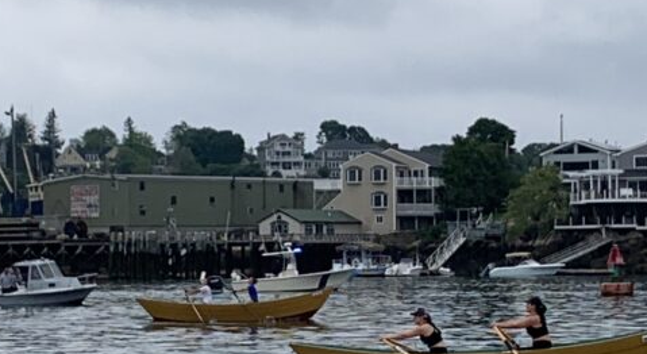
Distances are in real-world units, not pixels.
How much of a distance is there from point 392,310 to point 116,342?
24.5 m

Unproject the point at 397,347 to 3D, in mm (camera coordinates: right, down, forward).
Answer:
(1462, 3362, 35605)

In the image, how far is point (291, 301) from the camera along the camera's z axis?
64864 mm

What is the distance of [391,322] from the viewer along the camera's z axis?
2674 inches

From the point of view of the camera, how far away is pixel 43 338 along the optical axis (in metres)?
59.0

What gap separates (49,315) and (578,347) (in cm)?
4363

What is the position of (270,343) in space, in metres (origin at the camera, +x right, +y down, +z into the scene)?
(-1.58, 4.99, 54.16)

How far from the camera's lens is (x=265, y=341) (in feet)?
182

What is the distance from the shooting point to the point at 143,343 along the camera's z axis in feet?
184

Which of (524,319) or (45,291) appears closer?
(524,319)

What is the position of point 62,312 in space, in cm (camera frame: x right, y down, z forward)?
(-1113, 580, 7743)

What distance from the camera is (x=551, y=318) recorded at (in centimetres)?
6956

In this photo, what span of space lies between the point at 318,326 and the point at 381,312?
483 inches

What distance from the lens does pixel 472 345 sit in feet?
174

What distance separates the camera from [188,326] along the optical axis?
216ft

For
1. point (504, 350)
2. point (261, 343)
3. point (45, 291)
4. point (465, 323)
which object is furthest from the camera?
point (45, 291)

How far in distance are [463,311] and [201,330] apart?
17091mm

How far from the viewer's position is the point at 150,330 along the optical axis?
63826 millimetres

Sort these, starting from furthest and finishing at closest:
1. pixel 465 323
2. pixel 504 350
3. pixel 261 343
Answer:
pixel 465 323 → pixel 261 343 → pixel 504 350

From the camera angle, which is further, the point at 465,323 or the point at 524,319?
the point at 465,323

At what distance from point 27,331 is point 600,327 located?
19868mm

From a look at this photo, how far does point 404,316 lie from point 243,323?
9.39 meters

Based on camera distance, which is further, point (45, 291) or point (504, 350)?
point (45, 291)
